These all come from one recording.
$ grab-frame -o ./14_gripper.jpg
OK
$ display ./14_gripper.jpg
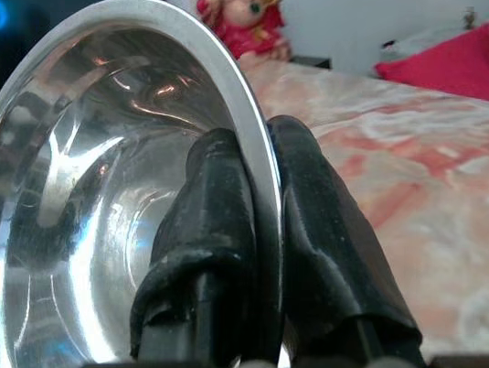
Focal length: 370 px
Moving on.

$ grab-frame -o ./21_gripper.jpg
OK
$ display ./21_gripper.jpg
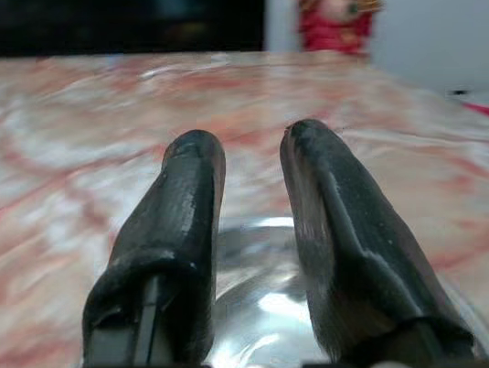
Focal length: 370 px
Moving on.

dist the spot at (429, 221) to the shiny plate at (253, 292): 175 mm
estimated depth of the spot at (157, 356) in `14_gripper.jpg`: 65 mm
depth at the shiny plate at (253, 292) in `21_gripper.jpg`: 218 mm
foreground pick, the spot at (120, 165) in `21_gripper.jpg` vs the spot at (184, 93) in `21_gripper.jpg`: the spot at (120, 165) in `21_gripper.jpg`
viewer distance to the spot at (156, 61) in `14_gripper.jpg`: 111 mm
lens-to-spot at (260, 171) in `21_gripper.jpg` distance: 375 mm
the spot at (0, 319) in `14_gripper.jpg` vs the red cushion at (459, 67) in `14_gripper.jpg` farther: the red cushion at (459, 67) in `14_gripper.jpg`
